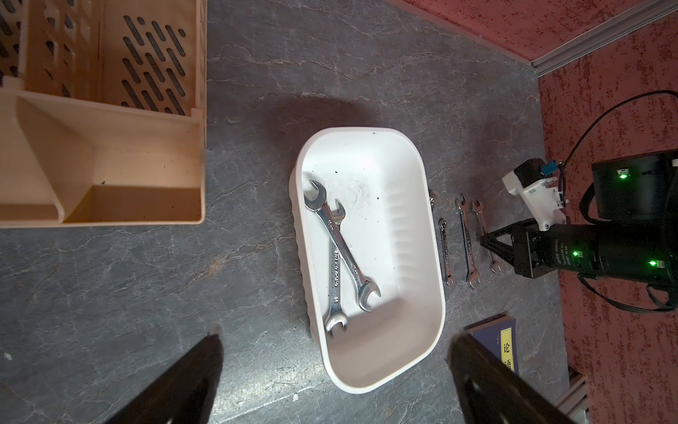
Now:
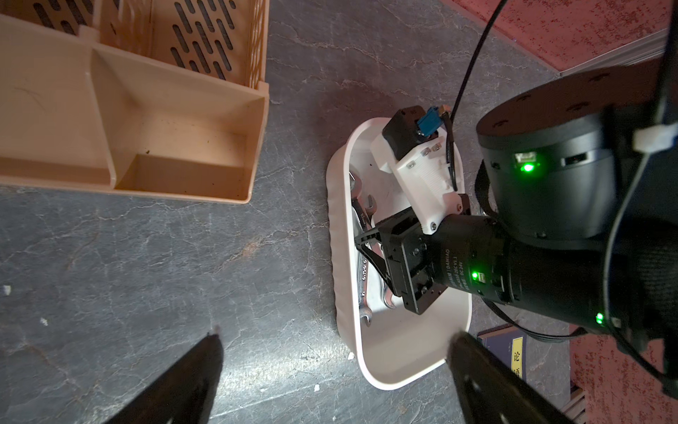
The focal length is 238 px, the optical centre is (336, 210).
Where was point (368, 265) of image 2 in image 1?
[340, 271]
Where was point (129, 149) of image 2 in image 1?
[84, 182]
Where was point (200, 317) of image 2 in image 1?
[168, 337]
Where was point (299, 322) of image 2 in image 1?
[272, 333]
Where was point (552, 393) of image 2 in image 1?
[549, 381]
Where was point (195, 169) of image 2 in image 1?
[153, 194]
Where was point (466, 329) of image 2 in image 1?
[442, 325]
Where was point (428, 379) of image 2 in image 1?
[413, 379]
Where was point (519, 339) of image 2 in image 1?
[508, 330]
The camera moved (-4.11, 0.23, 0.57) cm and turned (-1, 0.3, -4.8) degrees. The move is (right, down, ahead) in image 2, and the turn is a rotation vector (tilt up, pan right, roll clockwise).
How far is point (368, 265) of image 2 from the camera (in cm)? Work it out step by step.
Match in image 1: (340, 271)
Lens distortion: small
With the camera's turn undone = (340, 271) rotated by (1, -0.3, 4.8) degrees = (334, 267)
Parallax in x = 334 - 368 = -34 px
Pixels from centre = 334 - 336 = -2 px
Depth = (focal length * move right - pixels from centre * move ahead) / parallax = (238 * (-4.11) - (-2) * 0.57) / (-34) = (-978.18 - (-1.14)) / (-34) = -977.04 / (-34) = 28.7 cm
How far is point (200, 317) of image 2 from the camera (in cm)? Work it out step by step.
Match in image 1: (168, 337)
Lens distortion: small, but non-square pixels can throw off triangulation
Estimated depth ≈ 21.2 cm
